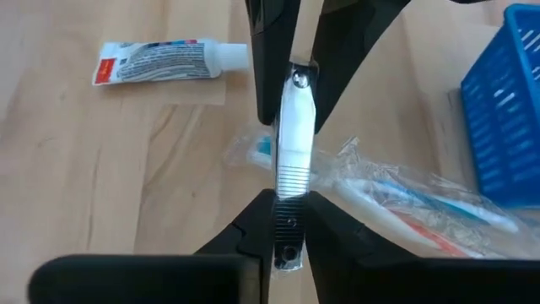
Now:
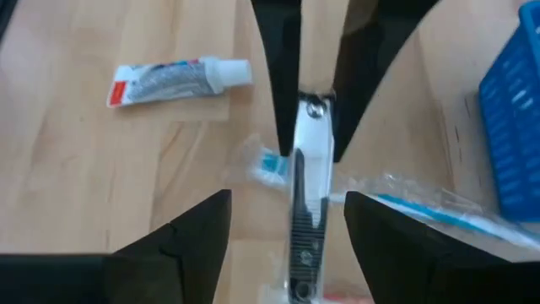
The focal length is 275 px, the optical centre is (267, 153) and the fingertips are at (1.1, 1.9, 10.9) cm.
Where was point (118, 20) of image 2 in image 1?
out of view
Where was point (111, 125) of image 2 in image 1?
[96, 105]
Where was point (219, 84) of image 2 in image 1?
[217, 68]
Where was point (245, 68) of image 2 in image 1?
[244, 53]
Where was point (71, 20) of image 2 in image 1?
out of view
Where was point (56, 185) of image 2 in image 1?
[30, 168]
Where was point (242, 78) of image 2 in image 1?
[241, 62]
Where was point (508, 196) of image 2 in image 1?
[489, 183]
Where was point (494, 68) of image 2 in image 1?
[476, 66]
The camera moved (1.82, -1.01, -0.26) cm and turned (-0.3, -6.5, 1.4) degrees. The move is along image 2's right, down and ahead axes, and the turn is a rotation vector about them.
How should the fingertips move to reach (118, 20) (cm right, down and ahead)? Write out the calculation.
Match in image 1: out of view, so can't triangulate
Depth ≈ 22.3 cm
Right of the camera ≈ -12.2 cm
Down from the camera ≈ -10.9 cm
From the fingertips = (right, down, depth) - fingertips = (-12.2, -10.9, 22.3) - (1.1, 1.9, 10.9) = (-13.3, -12.8, 11.4) cm
Would closing now pinch that exact spot? no
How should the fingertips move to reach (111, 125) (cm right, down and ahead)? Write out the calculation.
Match in image 1: (96, 105)
Lens distortion: small
Corrected for the turn = (96, 105) rotated by (0.3, 6.5, -1.4) degrees = (135, 110)
Parallax in x = 135 - 111 = 24 px
Pixels from centre = 135 - 267 = -132 px
Depth = (focal length · move right - pixels from centre · move ahead) / parallax = (275 · 1.82 - (-132) · (-0.26)) / 24 = (500.5 - 34.32) / 24 = 466.18 / 24 = 19.4 cm
Right of the camera = (x - centre x) · depth / focal length = (111 - 267) · 19.4 / 275 = -11.0 cm
Down from the camera = (y - centre y) · depth / focal length = (125 - 153) · 19.4 / 275 = -2.0 cm
From the fingertips = (right, down, depth) - fingertips = (-11.0, -2.0, 19.4) - (1.1, 1.9, 10.9) = (-12.1, -3.9, 8.5) cm
Would closing now pinch that exact spot? no
